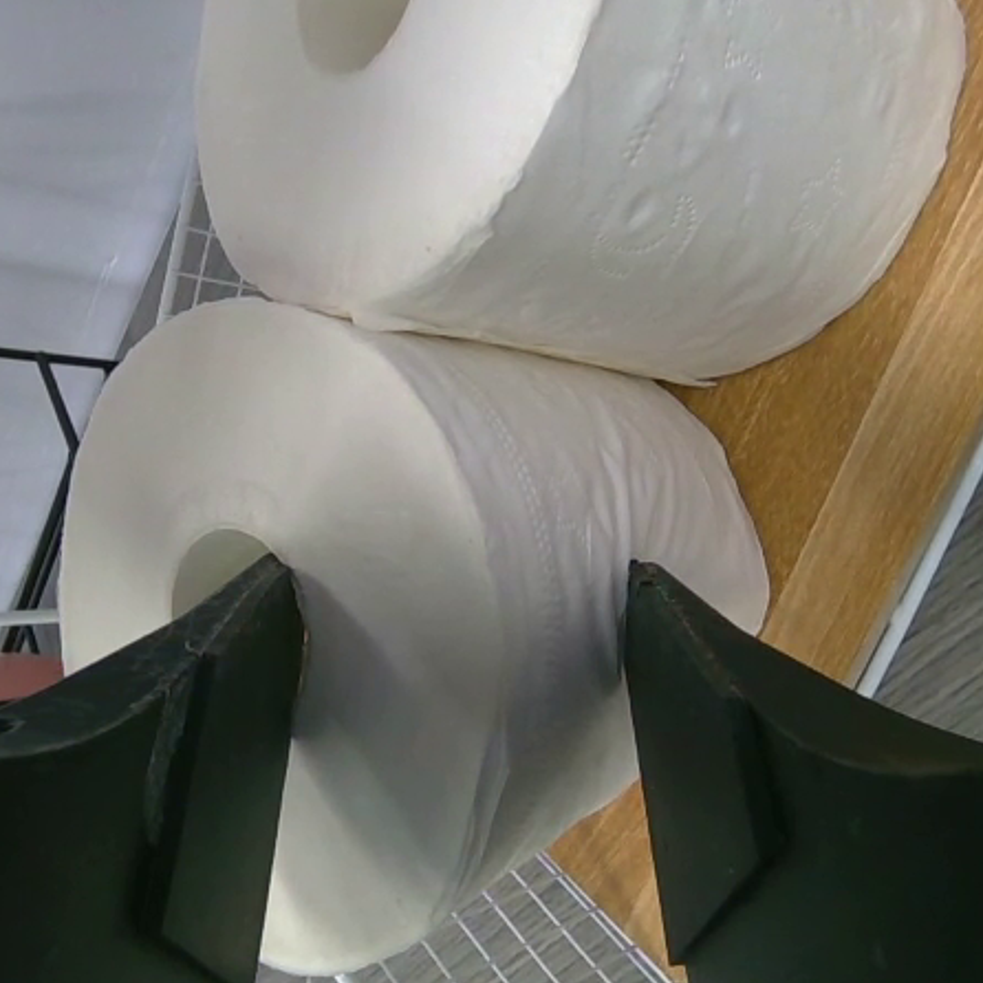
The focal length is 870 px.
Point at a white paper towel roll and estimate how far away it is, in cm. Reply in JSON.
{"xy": [459, 497], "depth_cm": 11.4}
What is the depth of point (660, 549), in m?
0.148
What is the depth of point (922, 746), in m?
0.072
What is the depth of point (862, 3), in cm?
13.5
